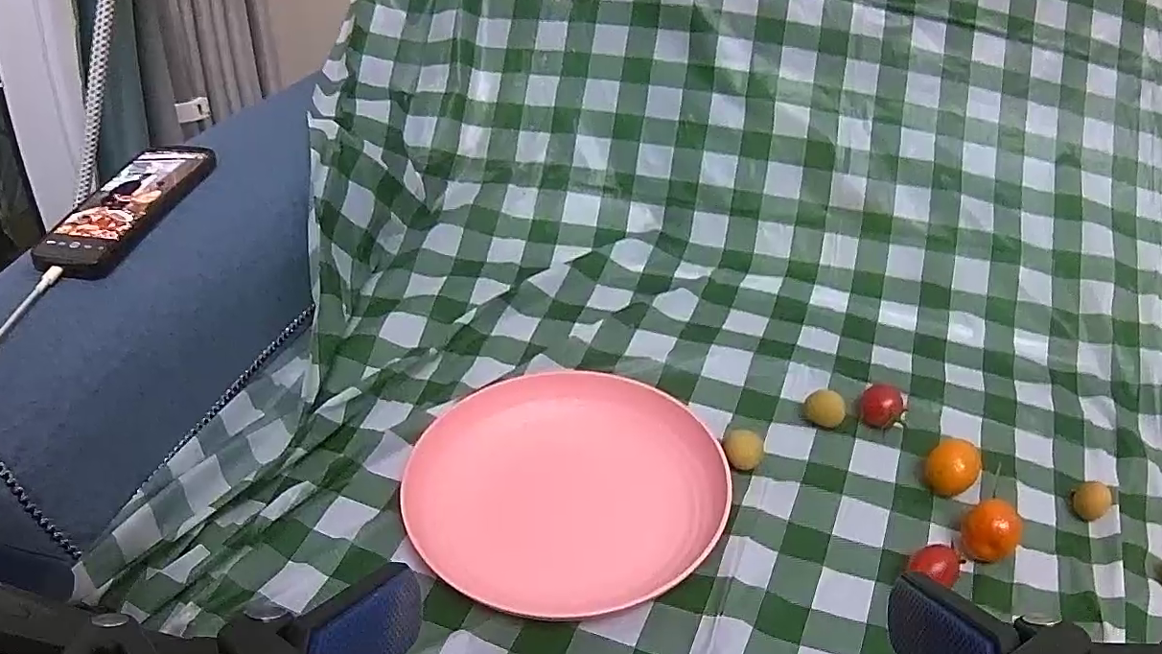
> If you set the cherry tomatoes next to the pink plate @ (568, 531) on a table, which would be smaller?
cherry tomatoes
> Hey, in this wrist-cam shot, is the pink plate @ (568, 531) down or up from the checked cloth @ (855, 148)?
down
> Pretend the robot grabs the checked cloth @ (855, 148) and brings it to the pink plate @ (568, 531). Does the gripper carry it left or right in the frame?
left
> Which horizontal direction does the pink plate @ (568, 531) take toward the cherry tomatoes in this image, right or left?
right
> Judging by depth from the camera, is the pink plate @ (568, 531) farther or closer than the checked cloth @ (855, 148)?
closer
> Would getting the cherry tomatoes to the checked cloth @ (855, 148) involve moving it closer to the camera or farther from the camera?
farther
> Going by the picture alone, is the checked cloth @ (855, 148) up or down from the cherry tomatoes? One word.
up
